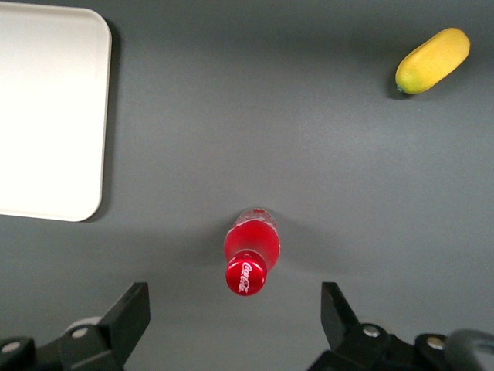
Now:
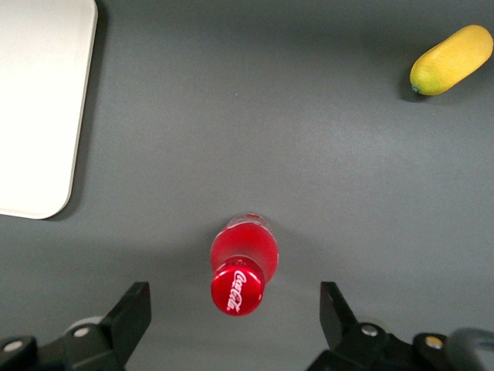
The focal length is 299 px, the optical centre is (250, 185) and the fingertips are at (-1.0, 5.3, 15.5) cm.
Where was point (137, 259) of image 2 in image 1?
[161, 251]
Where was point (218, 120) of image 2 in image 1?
[224, 127]
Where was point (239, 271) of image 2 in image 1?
[246, 262]
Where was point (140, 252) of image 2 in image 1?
[163, 245]
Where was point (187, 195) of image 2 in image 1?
[200, 194]
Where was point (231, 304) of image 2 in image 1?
[241, 287]
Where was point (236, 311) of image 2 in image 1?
[245, 292]
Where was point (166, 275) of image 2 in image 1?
[186, 264]
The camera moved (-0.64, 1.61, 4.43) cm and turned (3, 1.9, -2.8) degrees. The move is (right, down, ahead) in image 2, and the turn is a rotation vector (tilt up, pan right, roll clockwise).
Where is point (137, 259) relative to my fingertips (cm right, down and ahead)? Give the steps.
Match in image 1: (161, 251)
Lens distortion: small
Without the rotation = (161, 251) rotated by (-3, -1.9, 2.8) degrees = (145, 264)
Parallax in x = 145 - 137 = 8 px, too small to triangulate
Depth ≈ 33.1 cm
Right of the camera = (x - centre x) · depth / focal length = (137 - 250) · 33.1 / 299 = -12.5 cm
Down from the camera = (y - centre y) · depth / focal length = (259 - 185) · 33.1 / 299 = 8.2 cm
Offset = (right, down, depth) - fingertips = (-12.5, 8.2, 33.1) - (-1.0, 5.3, 15.5) = (-11.5, 2.9, 17.6) cm
Between the fingers? no
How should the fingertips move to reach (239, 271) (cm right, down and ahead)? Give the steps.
Match in image 1: (246, 262)
Lens distortion: small
Without the rotation = (246, 262) rotated by (-3, -1.9, 2.8) degrees = (232, 278)
Parallax in x = 232 - 239 = -7 px, too small to triangulate
Depth ≈ 15.2 cm
Right of the camera = (x - centre x) · depth / focal length = (239 - 250) · 15.2 / 299 = -0.6 cm
Down from the camera = (y - centre y) · depth / focal length = (271 - 185) · 15.2 / 299 = 4.4 cm
Offset = (right, down, depth) - fingertips = (-0.6, 4.4, 15.2) - (-1.0, 5.3, 15.5) = (0.4, -0.9, -0.3) cm
Between the fingers? yes
